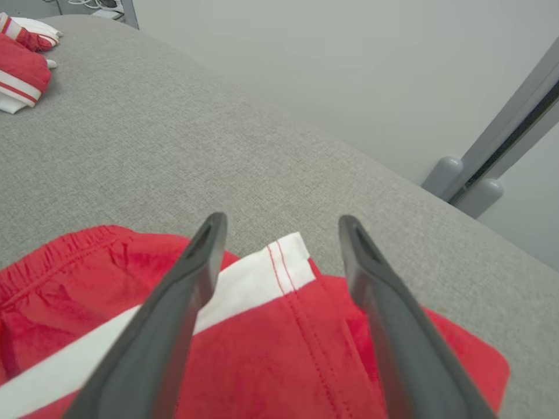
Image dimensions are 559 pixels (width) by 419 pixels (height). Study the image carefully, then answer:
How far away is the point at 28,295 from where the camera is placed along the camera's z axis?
133 millimetres

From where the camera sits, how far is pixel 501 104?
37.4cm

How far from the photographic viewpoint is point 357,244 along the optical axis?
9.1 centimetres

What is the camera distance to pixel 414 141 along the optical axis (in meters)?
0.488

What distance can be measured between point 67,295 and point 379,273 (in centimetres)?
14.1

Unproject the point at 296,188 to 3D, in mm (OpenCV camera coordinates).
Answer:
(13, -17, 226)

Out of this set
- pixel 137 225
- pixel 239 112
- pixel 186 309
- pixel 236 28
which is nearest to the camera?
pixel 186 309

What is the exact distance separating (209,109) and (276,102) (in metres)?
0.400

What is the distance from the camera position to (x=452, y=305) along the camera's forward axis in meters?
0.179

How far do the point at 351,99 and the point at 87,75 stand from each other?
409 mm

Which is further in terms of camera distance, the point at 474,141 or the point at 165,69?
the point at 474,141

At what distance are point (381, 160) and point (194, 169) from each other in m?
0.427

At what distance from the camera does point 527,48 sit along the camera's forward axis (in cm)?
32.2

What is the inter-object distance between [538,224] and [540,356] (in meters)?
0.371

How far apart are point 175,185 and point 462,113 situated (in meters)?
0.424

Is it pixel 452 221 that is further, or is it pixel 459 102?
pixel 459 102

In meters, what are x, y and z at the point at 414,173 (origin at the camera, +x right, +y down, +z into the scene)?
(0.252, -0.069, 0.524)

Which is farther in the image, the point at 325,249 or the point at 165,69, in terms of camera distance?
the point at 165,69

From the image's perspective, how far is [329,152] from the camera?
0.892 ft

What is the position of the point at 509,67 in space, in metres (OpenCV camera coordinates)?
(0.294, -0.182, 0.345)

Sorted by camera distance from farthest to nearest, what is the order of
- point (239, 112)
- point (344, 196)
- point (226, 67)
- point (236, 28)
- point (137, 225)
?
point (226, 67) → point (236, 28) → point (239, 112) → point (344, 196) → point (137, 225)

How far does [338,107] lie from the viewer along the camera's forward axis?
0.550 metres

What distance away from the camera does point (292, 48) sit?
21.17 inches
